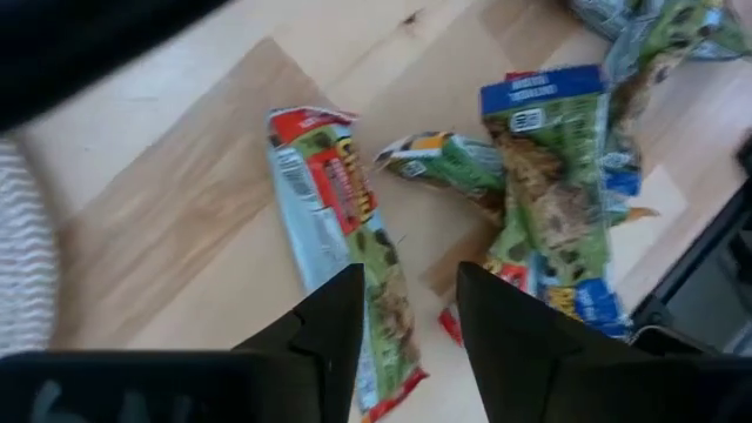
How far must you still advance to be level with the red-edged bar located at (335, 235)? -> about 3.5 centimeters
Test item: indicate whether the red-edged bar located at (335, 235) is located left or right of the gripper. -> left
